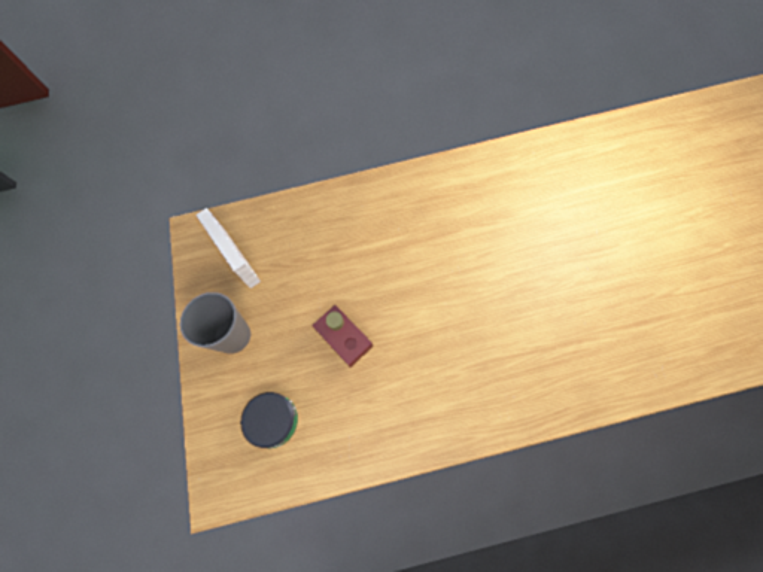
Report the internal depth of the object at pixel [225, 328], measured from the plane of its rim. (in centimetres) 9.6 cm
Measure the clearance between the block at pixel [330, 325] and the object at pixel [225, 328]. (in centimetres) 10.8 cm
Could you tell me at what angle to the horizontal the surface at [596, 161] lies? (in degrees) 0 deg
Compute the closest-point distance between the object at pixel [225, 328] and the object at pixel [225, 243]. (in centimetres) 5.0 cm
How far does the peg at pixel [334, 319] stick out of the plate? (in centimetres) 1.8 cm
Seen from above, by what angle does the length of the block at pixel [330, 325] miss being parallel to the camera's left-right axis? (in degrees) 47 deg
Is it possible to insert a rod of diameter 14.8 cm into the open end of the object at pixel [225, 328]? Nope
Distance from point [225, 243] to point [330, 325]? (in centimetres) 22.6 cm
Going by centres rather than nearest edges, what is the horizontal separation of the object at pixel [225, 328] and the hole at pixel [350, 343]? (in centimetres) 21.3 cm
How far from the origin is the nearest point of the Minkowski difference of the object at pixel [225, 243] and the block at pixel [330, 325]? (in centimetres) 13.9 cm
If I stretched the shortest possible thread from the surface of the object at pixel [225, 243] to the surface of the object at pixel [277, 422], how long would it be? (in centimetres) 19.7 cm
